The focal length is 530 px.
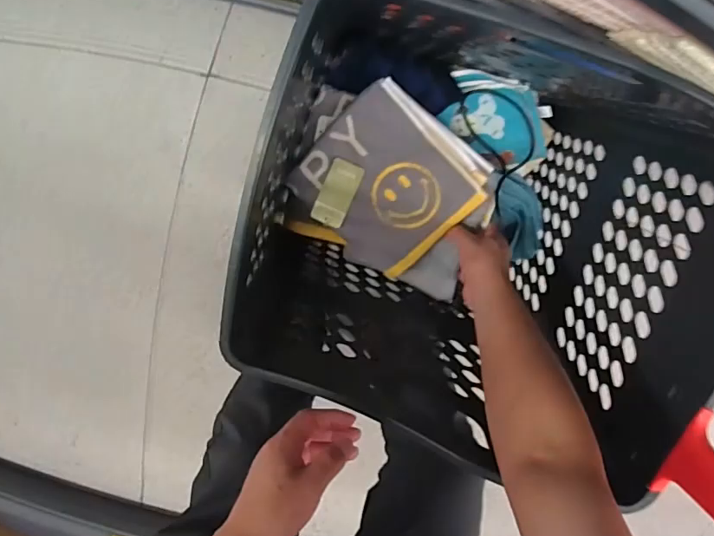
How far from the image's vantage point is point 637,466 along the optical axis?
0.457m

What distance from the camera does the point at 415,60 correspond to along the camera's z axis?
0.706m

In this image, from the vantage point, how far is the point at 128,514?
1377 millimetres

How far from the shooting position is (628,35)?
440 millimetres

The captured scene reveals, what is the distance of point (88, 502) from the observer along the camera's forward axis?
1.359m

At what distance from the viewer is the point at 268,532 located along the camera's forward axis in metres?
0.356

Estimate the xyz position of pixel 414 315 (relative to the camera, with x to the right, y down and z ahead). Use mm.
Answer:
(81, 67, 753)

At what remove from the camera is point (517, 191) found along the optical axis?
75.3 centimetres

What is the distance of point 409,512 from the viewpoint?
0.559 metres

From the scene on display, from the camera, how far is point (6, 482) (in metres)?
1.297
